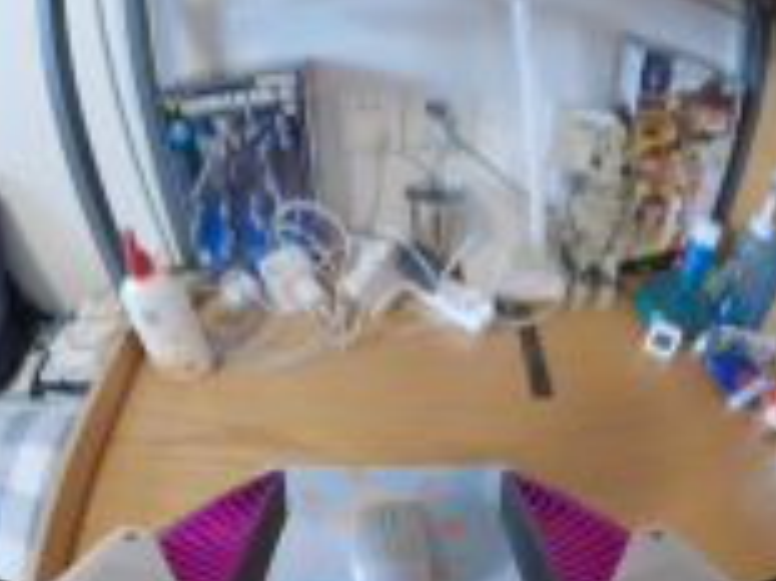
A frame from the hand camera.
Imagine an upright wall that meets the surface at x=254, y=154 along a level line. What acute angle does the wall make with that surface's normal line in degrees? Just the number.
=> 90
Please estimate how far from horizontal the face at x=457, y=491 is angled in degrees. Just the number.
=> 1
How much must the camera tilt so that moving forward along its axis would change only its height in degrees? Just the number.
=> 50
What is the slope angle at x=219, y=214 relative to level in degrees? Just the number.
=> 90
